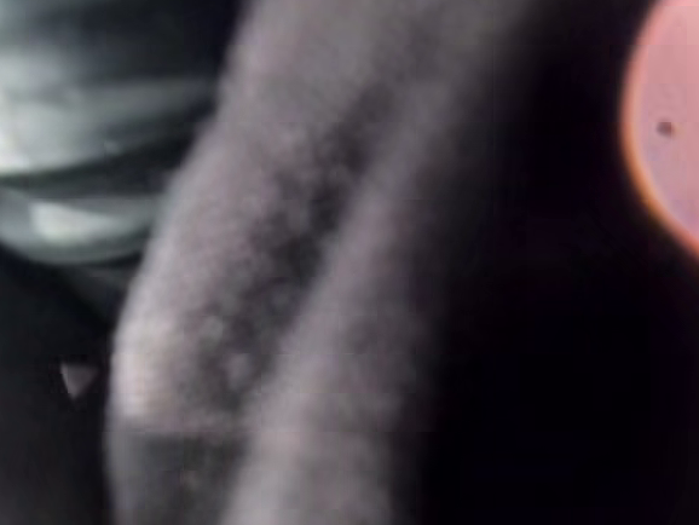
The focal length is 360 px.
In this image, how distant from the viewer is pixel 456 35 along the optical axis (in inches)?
2.46

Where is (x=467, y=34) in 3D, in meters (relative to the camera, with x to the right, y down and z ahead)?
(0.019, -0.038, 0.063)

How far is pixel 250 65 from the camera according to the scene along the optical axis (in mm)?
67

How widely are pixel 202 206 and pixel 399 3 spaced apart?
49mm

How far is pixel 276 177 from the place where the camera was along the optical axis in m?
0.069

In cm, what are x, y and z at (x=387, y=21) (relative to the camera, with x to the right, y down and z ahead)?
(0.6, -4.1, 6.3)

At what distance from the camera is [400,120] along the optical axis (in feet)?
0.209

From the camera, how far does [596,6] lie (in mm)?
68

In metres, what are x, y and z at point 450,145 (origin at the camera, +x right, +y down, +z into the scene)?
(0.020, -0.023, 0.074)

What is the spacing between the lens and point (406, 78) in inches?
2.49

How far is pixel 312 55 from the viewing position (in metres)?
0.065

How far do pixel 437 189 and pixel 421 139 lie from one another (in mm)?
17

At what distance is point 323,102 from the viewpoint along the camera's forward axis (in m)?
0.066

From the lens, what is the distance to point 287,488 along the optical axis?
0.055 metres

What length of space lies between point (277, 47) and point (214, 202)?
30 millimetres

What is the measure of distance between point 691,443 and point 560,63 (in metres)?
0.098

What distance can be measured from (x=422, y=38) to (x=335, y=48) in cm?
1.5
